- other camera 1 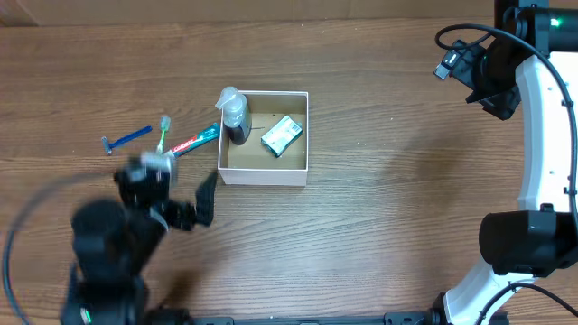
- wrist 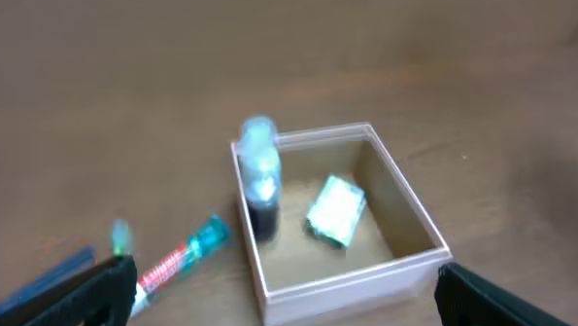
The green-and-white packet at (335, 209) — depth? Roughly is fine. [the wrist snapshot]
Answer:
42 cm
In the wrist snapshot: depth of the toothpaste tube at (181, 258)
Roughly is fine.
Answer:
37 cm
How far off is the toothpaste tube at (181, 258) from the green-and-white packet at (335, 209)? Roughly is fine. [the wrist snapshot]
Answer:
20 cm
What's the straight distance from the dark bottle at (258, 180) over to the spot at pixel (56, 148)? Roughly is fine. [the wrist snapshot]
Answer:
38 cm
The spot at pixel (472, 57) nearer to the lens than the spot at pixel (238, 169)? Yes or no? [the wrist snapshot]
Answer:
no
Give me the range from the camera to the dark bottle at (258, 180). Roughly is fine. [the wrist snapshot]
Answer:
34 cm
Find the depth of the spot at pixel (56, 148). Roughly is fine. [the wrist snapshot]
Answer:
50 cm
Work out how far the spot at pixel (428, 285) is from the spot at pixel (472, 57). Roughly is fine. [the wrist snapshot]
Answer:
64 cm
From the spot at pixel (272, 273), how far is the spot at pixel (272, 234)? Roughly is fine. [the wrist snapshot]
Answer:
5 cm
